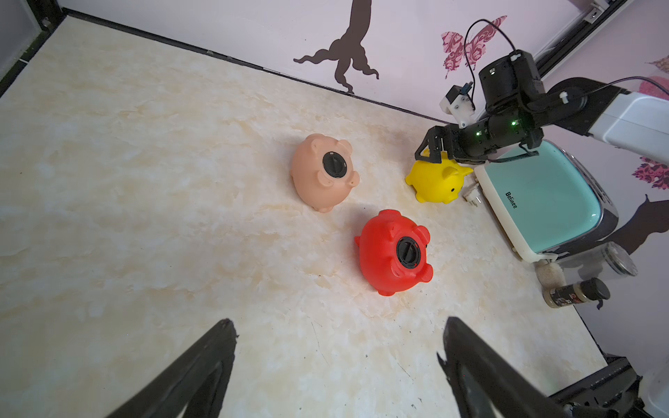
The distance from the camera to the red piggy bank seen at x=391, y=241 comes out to 332 mm.
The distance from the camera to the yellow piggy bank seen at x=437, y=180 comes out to 494 mm.
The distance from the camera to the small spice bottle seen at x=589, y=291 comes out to 486 mm.
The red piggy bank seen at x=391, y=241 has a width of 104 mm.
